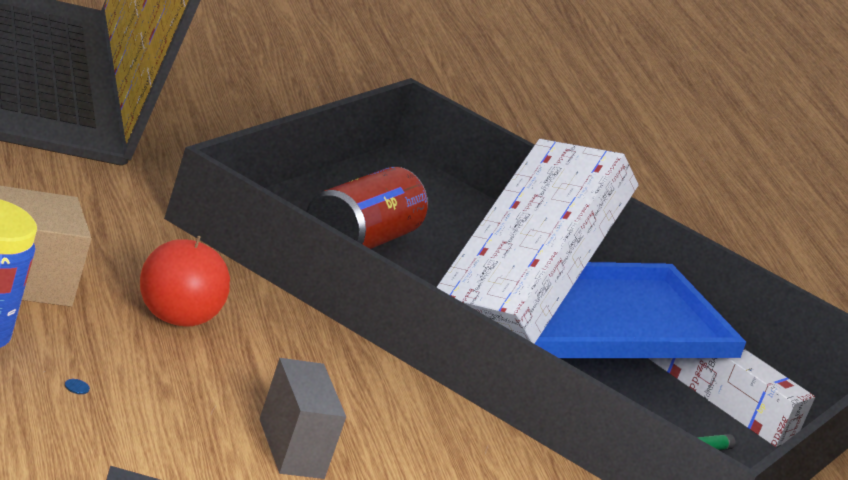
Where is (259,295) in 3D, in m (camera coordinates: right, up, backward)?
(-0.146, -0.049, -2.050)

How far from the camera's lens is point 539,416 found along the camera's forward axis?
196.6 centimetres

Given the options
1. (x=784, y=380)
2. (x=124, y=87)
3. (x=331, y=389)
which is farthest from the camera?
(x=124, y=87)

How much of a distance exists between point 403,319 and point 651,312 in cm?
26.3

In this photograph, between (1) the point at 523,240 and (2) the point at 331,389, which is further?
(1) the point at 523,240

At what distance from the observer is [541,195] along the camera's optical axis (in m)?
2.07

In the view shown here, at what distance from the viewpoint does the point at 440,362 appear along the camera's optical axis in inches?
78.94

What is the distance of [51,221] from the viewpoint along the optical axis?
1.90 metres

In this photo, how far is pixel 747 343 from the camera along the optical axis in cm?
227.8

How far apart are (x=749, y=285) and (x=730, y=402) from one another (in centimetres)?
18.8

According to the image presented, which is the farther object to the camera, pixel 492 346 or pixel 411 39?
pixel 411 39

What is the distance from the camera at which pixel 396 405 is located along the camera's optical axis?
76.80 inches

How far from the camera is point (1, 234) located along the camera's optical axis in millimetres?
1771

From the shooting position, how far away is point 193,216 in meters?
2.11

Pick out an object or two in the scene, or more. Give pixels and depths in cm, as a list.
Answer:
- box (540, 234): 203.2 cm
- coin (77, 386): 181.2 cm

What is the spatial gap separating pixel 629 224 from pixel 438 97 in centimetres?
24.7

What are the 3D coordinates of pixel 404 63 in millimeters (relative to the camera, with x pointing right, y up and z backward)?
(-23, 204, -2680)

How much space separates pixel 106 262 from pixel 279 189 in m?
0.28
